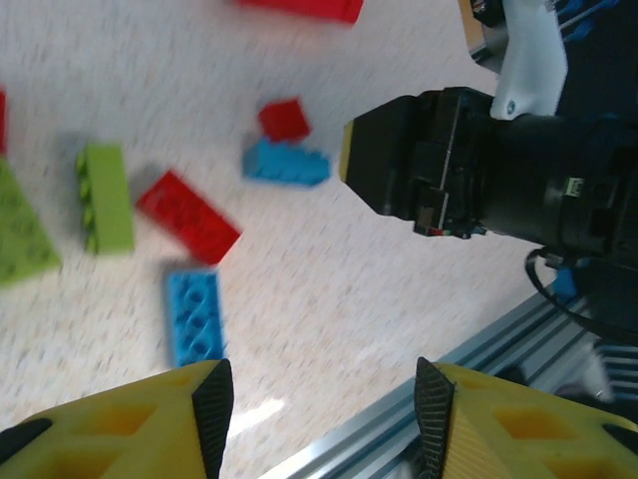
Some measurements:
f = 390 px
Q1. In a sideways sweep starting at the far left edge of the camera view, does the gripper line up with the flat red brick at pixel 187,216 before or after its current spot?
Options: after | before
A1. before

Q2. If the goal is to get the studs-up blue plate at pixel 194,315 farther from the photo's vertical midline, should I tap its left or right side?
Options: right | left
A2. right

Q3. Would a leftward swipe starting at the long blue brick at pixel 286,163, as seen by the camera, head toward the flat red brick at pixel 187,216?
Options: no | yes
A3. yes

